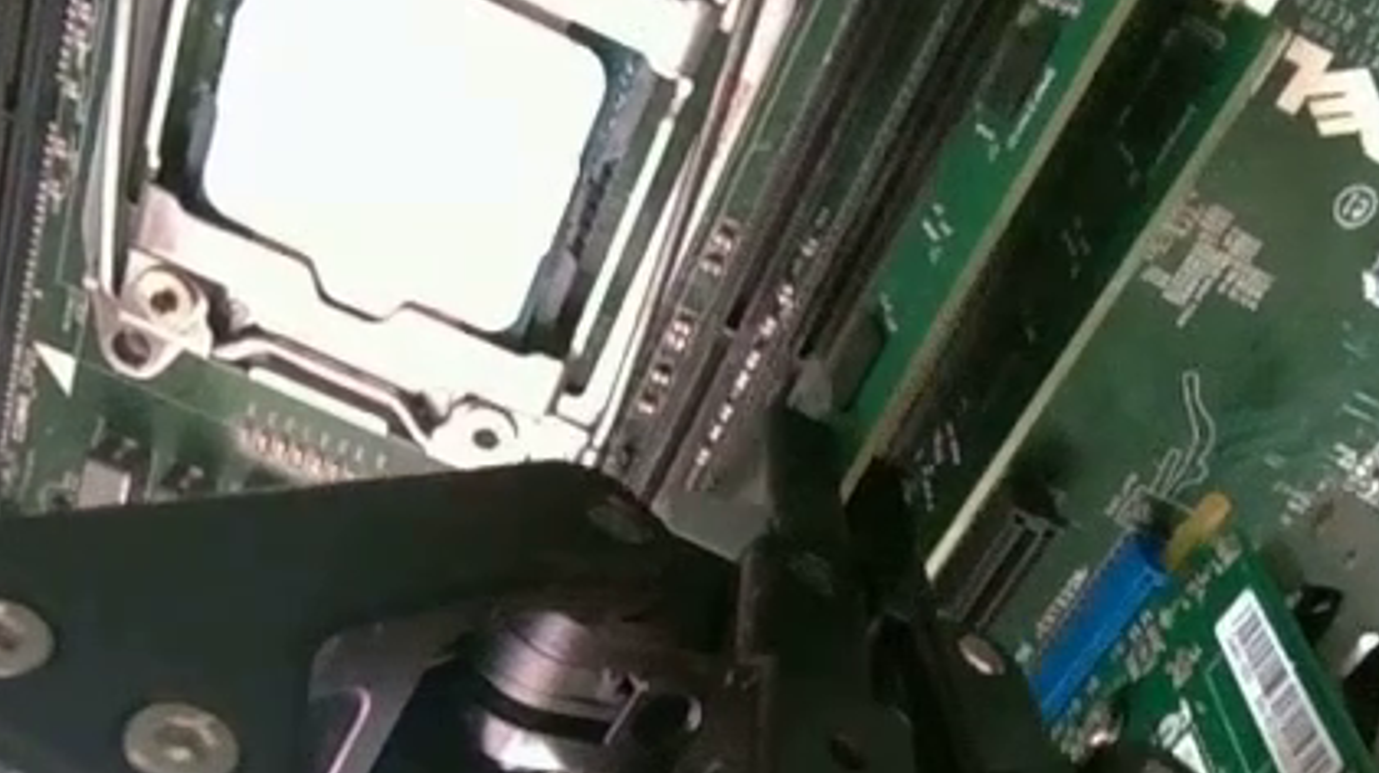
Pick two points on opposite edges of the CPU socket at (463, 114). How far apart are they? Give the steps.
Actual size ~ 7.9 cm
Endpoints: (114, 84), (737, 139)
Size in the image = sqrt((737 - 114)**2 + (139 - 84)**2) = 625 px
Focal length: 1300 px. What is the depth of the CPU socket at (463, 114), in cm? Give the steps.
Depth = focal length * actual size / size in the image = 1300 * 7.9 / 625 = 16.4 cm
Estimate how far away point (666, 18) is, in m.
0.150
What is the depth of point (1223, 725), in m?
0.151
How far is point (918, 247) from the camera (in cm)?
16.0
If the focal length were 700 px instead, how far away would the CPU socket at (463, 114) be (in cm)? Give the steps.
Depth = focal length * actual size / size in the image = 700 * 7.9 / 625 = 8.8 cm
